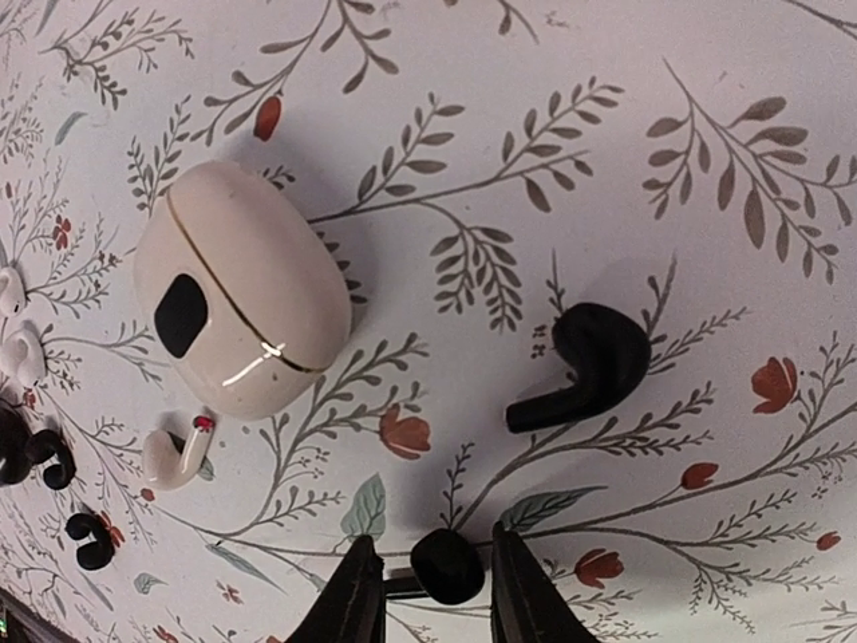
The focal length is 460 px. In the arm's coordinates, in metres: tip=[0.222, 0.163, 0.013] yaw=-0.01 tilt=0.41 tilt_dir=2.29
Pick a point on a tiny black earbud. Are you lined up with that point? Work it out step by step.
Tiny black earbud: pixel (446, 565)
Where the gripper would land: (438, 548)
Gap right in the picture ≈ 0.002 m
Gap up in the picture ≈ -0.004 m
Picture right, in the arm's axes = (cos(yaw), sin(yaw)) = (cos(-0.01), sin(-0.01)) = (1.000, -0.010)
Picture up, in the arm's axes = (-sin(yaw), cos(yaw)) = (0.010, 1.000)
Move = gap right * picture right + gap up * picture up = 0.002 * (1.000, -0.010) + (-0.004) * (0.010, 1.000) = (0.002, -0.004) m
Target = tip + move = (0.222, 0.163) + (0.002, -0.004) = (0.224, 0.159) m
Distance to move = sqrt(0.002^2 + (-0.004)^2) = 0.004 m
Lined up (within 0.02 m)? 0.004 < 0.02, so yes
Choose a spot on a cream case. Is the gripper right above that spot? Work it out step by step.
Cream case: pixel (241, 308)
Where the gripper would land: (438, 548)
Gap right in the picture ≈ -0.031 m
Gap up in the picture ≈ 0.057 m
Picture right, in the arm's axes = (cos(yaw), sin(yaw)) = (cos(-0.01), sin(-0.01)) = (1.000, -0.010)
Picture up, in the arm's axes = (-sin(yaw), cos(yaw)) = (0.010, 1.000)
Move = gap right * picture right + gap up * picture up = -0.031 * (1.000, -0.010) + 0.057 * (0.010, 1.000) = (-0.030, 0.057) m
Target = tip + move = (0.222, 0.163) + (-0.030, 0.057) = (0.192, 0.220) m
Distance to move = sqrt((-0.030)^2 + 0.057^2) = 0.064 m
Lined up (within 0.02 m)? 0.064 >= 0.02, so no
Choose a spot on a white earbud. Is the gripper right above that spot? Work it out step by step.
White earbud: pixel (174, 454)
Where the gripper would land: (438, 548)
Gap right in the picture ≈ -0.080 m
Gap up in the picture ≈ 0.011 m
Picture right, in the arm's axes = (cos(yaw), sin(yaw)) = (cos(-0.01), sin(-0.01)) = (1.000, -0.010)
Picture up, in the arm's axes = (-sin(yaw), cos(yaw)) = (0.010, 1.000)
Move = gap right * picture right + gap up * picture up = -0.080 * (1.000, -0.010) + 0.011 * (0.010, 1.000) = (-0.080, 0.012) m
Target = tip + move = (0.222, 0.163) + (-0.080, 0.012) = (0.142, 0.175) m
Distance to move = sqrt((-0.080)^2 + 0.012^2) = 0.081 m
Lined up (within 0.02 m)? 0.081 >= 0.02, so no
